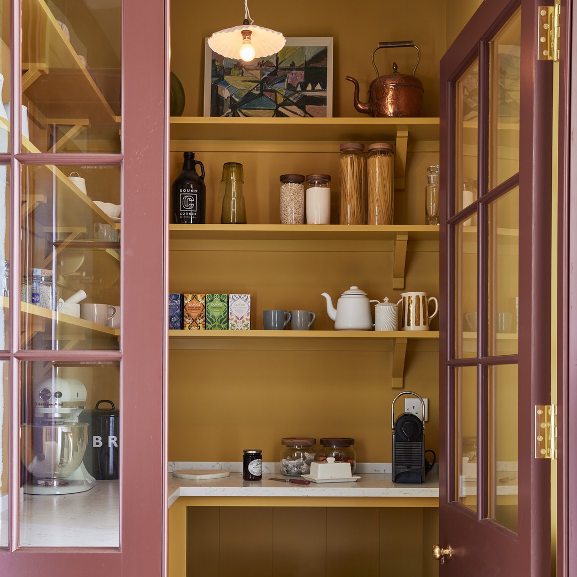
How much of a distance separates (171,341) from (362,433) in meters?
0.92

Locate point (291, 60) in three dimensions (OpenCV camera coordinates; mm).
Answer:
(15, -1007, 2932)

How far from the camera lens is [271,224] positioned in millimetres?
2725

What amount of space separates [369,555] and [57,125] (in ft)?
7.55

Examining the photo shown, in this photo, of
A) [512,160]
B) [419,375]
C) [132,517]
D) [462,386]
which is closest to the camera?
[132,517]

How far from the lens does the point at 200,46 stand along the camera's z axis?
9.80 feet

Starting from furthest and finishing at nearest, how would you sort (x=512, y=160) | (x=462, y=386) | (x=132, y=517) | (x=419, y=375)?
(x=419, y=375) → (x=462, y=386) → (x=512, y=160) → (x=132, y=517)

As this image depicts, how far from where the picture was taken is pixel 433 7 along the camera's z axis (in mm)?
2979

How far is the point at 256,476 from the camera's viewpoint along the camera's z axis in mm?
2592

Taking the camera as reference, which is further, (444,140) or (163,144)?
(444,140)

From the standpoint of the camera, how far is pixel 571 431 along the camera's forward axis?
4.00 feet

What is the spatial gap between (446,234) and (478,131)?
1.04ft

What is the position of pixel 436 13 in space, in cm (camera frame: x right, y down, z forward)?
(66, -124, 298)

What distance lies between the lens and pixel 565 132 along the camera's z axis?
1247 millimetres

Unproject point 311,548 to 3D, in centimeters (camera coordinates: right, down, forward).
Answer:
(10, 112, 286)

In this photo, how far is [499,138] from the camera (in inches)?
61.5

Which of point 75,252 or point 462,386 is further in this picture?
point 462,386

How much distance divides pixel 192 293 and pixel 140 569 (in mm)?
1728

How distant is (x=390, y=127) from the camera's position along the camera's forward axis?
273 centimetres

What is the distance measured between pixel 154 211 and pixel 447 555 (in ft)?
3.90

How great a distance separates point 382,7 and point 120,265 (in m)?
2.26

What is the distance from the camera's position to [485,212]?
1.62 m

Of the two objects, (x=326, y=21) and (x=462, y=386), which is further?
(x=326, y=21)
